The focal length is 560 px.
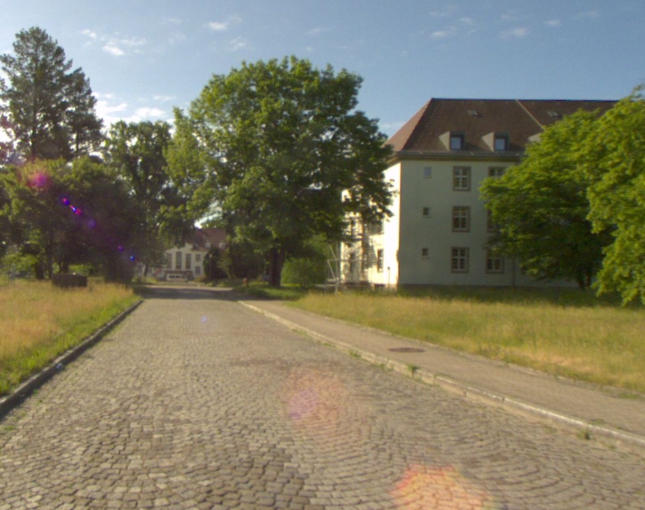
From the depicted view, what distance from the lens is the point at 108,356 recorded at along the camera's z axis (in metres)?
11.2

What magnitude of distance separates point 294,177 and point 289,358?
30.1 meters

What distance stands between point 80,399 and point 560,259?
4334 centimetres

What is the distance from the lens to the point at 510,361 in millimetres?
11353

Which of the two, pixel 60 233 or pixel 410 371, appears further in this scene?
pixel 60 233

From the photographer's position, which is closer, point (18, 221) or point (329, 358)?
point (329, 358)

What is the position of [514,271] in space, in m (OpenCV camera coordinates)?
(15.06, 1.49, 54.44)

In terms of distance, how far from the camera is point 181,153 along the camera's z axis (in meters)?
41.2

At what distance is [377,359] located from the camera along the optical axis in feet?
39.7

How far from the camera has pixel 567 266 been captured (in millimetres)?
42103

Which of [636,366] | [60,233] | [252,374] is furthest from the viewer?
[60,233]

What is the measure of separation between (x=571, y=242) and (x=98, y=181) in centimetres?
3352

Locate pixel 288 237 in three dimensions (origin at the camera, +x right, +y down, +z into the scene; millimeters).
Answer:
(-3086, -1414, 44927)

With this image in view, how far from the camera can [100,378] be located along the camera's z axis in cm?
870

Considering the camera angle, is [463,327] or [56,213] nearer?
[463,327]

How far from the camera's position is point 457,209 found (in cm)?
5339

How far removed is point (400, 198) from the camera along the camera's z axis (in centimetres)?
5231

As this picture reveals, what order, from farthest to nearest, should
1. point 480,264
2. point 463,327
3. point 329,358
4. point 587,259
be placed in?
point 480,264
point 587,259
point 463,327
point 329,358

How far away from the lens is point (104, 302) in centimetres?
2142

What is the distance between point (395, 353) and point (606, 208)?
957 cm

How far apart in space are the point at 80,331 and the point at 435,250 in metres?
42.5

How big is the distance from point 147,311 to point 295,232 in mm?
21392

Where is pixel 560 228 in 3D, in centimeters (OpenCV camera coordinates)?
(1522, -173, 4510)
